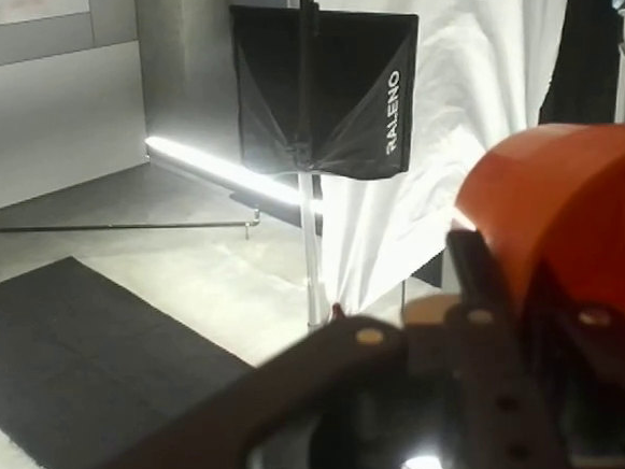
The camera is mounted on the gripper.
Which lies at the greater depth: pixel x=66, y=116 or pixel x=398, y=253?
Pixel x=66, y=116.
Is pixel x=402, y=438 nearer the camera than pixel x=251, y=216, or is it the reverse?
Pixel x=402, y=438.
Tell me the distance between pixel x=251, y=216 and pixel x=402, y=438.
17.3 ft.
What's the as-the-crow-flies distance from pixel x=66, y=116 to pixel x=519, y=238?
18.6 ft.
how far pixel x=136, y=342 from pixel x=398, y=253
7.6 ft.
How far does the camera sit from pixel x=519, y=238?
0.5 ft.
Which one is more in the foreground, pixel x=136, y=342 or pixel x=386, y=442?
Pixel x=386, y=442.
